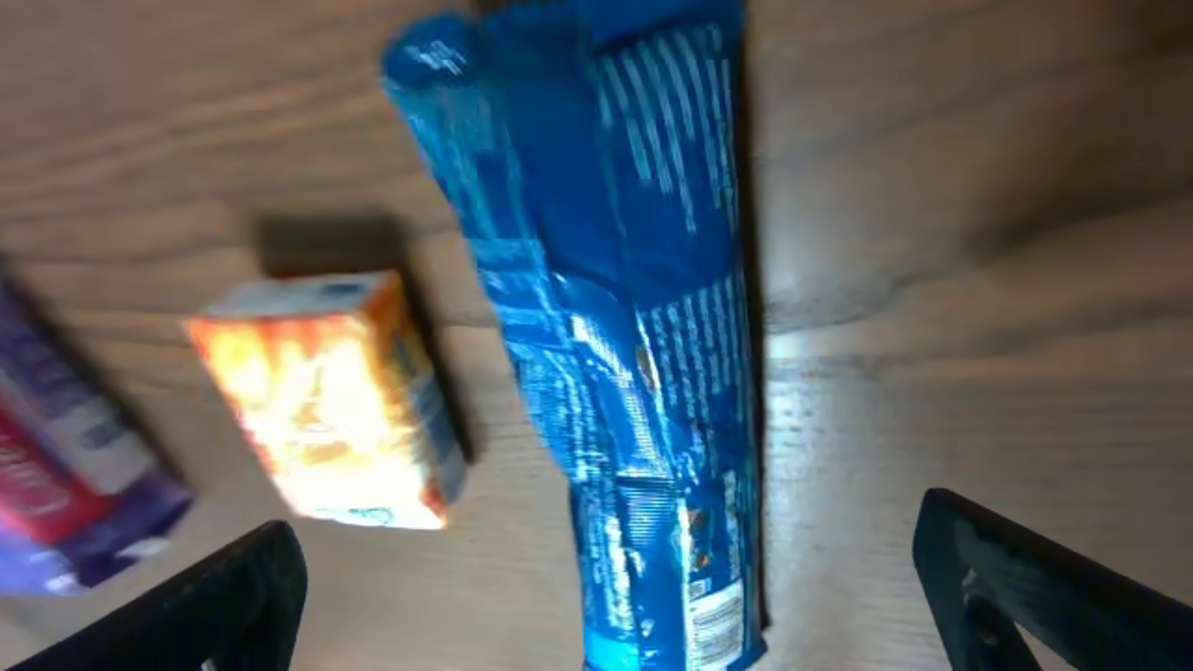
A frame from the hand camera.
### To hold on to the orange packet seen at (x=308, y=345) for as long as possible while panning, which way should the camera go, left or right?
[a] right
[b] left
[b] left

### If a flash went off at the camera, which object would its light reach first, the orange packet seen at (x=308, y=345) or the blue packet seen at (x=562, y=95)?
[a] the blue packet
[b] the orange packet
[a] the blue packet

### Is it false that the orange packet seen at (x=308, y=345) sits right of the photo's centre?
[a] yes
[b] no
[a] yes

### Lowering the maximum range of a depth filter until one of the orange packet seen at (x=308, y=345) or the blue packet seen at (x=562, y=95) is dropped, which goes first?
[a] the orange packet
[b] the blue packet
[a] the orange packet

